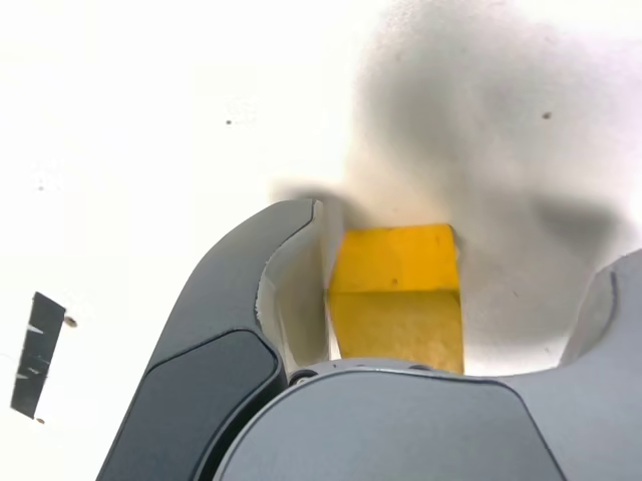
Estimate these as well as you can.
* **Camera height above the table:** 13.4 cm
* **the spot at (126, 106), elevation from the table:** 0.0 cm
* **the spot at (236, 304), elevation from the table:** 7.7 cm
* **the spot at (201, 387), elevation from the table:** 9.6 cm
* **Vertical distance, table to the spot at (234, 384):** 9.5 cm
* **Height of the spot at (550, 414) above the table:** 9.4 cm
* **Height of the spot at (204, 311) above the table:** 8.0 cm
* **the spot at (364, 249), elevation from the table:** 1.6 cm
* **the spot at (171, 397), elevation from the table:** 9.8 cm
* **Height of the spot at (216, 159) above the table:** 0.0 cm
